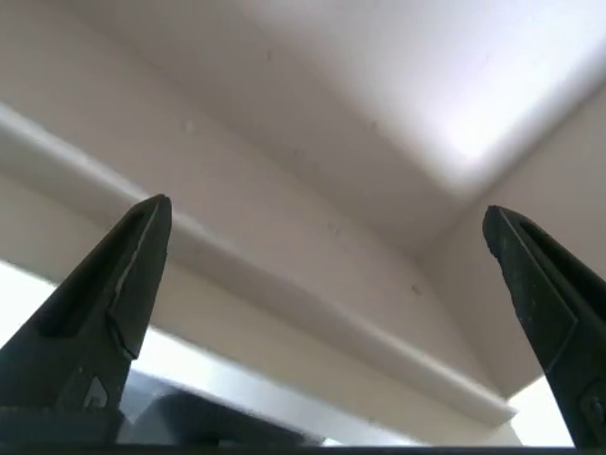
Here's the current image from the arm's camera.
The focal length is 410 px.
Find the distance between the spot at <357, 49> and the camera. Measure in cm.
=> 24.7 cm.
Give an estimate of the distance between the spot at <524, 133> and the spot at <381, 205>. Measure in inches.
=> 4.3 in.
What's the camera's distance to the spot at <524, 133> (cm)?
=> 28.6 cm.
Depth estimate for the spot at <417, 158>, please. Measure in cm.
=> 29.0 cm.
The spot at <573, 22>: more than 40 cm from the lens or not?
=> No.
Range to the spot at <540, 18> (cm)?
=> 25.4 cm.
